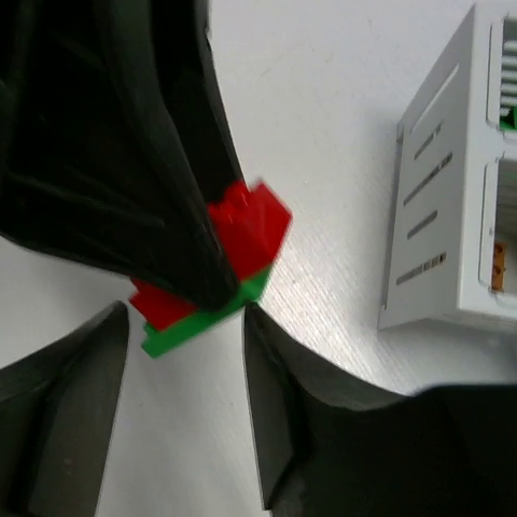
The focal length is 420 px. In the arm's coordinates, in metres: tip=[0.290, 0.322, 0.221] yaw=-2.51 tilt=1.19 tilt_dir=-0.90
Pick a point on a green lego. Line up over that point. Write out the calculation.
Green lego: at (157, 344)
Spot straight below the gripper: (188, 317)
Gap right in the picture ≈ -0.015 m
Gap up in the picture ≈ -0.007 m
Picture right, in the arm's axes = (cos(yaw), sin(yaw)) = (cos(-2.51), sin(-2.51)) = (-0.807, -0.590)
Picture up, in the arm's axes = (-sin(yaw), cos(yaw)) = (0.590, -0.807)
Move = gap right * picture right + gap up * picture up = -0.015 * (-0.807, -0.590) + (-0.007) * (0.590, -0.807) = (0.008, 0.014) m
Goal = tip + move = (0.290, 0.322) + (0.008, 0.014) = (0.298, 0.336) m
Distance to move = sqrt(0.008^2 + 0.014^2) = 0.016 m
Already lined up (within 0.02 m)? 0.016 < 0.02, so yes
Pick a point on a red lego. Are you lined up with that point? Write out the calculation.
Red lego: at (251, 220)
Spot straight below the gripper: (188, 317)
Gap right in the picture ≈ 0.024 m
Gap up in the picture ≈ 0.026 m
Picture right, in the arm's axes = (cos(yaw), sin(yaw)) = (cos(-2.51), sin(-2.51)) = (-0.807, -0.590)
Picture up, in the arm's axes = (-sin(yaw), cos(yaw)) = (0.590, -0.807)
Move = gap right * picture right + gap up * picture up = 0.024 * (-0.807, -0.590) + 0.026 * (0.590, -0.807) = (-0.004, -0.035) m
Goal = tip + move = (0.290, 0.322) + (-0.004, -0.035) = (0.286, 0.287) m
Distance to move = sqrt((-0.004)^2 + (-0.035)^2) = 0.035 m
Lined up (within 0.02 m)? 0.035 >= 0.02, so no
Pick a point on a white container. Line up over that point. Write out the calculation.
White container: at (472, 183)
Spot straight below the gripper: (188, 317)
Gap right in the picture ≈ 0.144 m
Gap up in the picture ≈ 0.080 m
Picture right, in the arm's axes = (cos(yaw), sin(yaw)) = (cos(-2.51), sin(-2.51)) = (-0.807, -0.590)
Picture up, in the arm's axes = (-sin(yaw), cos(yaw)) = (0.590, -0.807)
Move = gap right * picture right + gap up * picture up = 0.144 * (-0.807, -0.590) + 0.080 * (0.590, -0.807) = (-0.069, -0.150) m
Goal = tip + move = (0.290, 0.322) + (-0.069, -0.150) = (0.221, 0.172) m
Distance to move = sqrt((-0.069)^2 + (-0.150)^2) = 0.165 m
Already lined up (within 0.02 m)? 0.165 >= 0.02, so no
